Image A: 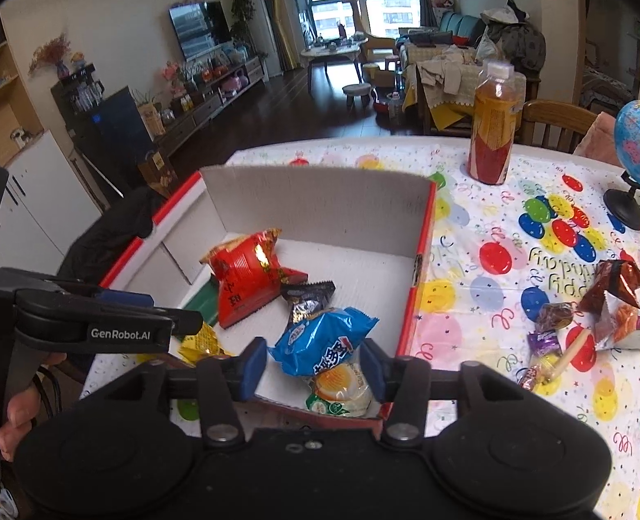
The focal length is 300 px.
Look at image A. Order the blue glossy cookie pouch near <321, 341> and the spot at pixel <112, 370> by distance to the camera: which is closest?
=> blue glossy cookie pouch near <321, 341>
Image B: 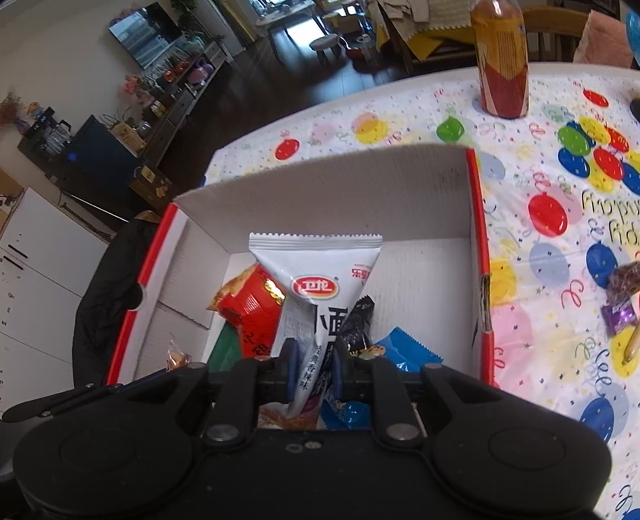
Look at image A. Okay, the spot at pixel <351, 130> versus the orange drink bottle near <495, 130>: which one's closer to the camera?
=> orange drink bottle near <495, 130>
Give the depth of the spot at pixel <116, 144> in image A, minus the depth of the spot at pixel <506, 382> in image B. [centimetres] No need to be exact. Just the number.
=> 147
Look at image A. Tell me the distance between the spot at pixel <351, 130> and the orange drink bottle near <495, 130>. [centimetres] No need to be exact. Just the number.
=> 209
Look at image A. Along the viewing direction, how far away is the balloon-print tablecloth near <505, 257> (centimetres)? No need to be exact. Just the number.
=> 31
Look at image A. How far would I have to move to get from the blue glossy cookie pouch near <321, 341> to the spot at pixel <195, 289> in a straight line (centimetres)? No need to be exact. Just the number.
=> 21
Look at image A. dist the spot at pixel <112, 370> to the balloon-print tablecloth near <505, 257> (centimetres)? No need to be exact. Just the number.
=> 49
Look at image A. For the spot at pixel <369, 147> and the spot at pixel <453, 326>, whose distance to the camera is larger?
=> spot at pixel <369, 147>
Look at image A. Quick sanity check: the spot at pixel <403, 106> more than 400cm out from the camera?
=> nope
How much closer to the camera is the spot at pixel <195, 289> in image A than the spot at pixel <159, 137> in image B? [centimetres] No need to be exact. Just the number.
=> 181
